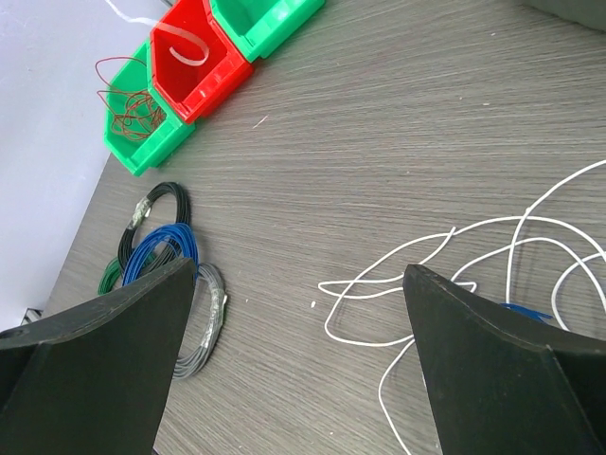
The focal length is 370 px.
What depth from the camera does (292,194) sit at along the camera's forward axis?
37.0 cm

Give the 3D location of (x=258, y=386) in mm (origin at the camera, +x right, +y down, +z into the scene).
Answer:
(-40, 137, 318)

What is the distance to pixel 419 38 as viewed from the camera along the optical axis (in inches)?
13.18

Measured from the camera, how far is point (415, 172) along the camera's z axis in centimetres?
29.3

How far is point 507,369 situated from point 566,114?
0.232 m

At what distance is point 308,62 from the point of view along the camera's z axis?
0.425 metres

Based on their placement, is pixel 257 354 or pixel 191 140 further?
pixel 191 140

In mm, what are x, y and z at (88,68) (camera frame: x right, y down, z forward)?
(-429, -315, 729)

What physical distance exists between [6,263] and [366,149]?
0.705 m

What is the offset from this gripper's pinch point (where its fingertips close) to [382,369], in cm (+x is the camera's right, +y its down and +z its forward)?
(5.7, 8.1, 10.9)

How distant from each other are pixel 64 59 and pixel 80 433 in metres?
0.829

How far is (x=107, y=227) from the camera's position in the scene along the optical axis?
613mm

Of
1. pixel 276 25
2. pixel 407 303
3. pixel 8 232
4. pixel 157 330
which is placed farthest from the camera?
pixel 8 232

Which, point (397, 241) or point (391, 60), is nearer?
point (397, 241)

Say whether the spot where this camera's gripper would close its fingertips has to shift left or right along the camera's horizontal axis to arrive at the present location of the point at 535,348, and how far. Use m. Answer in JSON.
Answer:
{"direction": "right", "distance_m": 0.044}

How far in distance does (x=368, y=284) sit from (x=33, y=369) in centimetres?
24.4

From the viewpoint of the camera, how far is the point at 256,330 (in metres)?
0.340

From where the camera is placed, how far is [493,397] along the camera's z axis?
0.259 feet

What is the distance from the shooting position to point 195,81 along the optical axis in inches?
22.27

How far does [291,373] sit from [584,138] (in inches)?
10.41

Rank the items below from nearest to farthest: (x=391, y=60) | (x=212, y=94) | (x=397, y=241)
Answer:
(x=397, y=241), (x=391, y=60), (x=212, y=94)

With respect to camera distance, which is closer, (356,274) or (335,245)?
(356,274)

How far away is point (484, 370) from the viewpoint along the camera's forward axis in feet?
0.273

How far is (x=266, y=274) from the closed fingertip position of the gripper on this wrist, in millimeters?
211

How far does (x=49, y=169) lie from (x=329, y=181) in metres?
0.628

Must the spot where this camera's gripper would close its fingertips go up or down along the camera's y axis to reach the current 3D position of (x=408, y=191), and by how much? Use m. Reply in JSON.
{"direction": "up", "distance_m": 0.046}

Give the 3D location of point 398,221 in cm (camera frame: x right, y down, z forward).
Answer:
(7.3, -0.4, 28.8)
